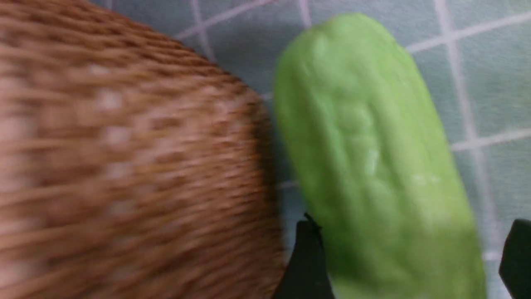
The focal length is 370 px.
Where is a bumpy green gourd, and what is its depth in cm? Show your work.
Pixel: (365, 158)
Edge pixels: (302, 194), (448, 145)
Apparent size = sqrt((448 - 302)^2 + (194 - 145)^2) = 154 px
Actual size ≈ 4.8 cm
Depth = focal length * actual size / apparent size = 370 * 4.8 / 154 = 11.5 cm
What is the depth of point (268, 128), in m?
0.166
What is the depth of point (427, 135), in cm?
11.1
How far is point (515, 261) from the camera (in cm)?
10.0
